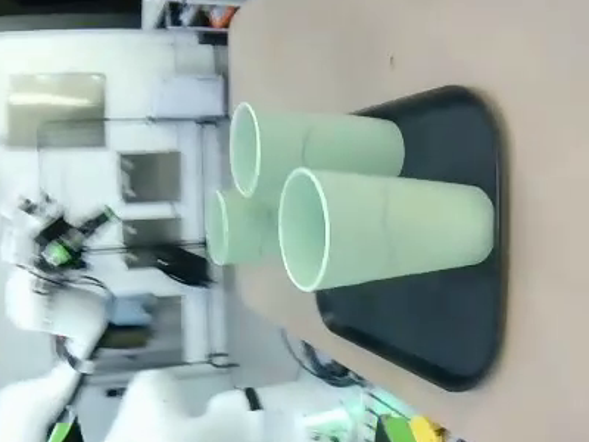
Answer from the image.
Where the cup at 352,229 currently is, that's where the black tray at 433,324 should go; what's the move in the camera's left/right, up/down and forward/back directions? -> Left: 115 mm, up: 73 mm and back: 138 mm
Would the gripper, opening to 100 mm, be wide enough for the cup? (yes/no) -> Yes
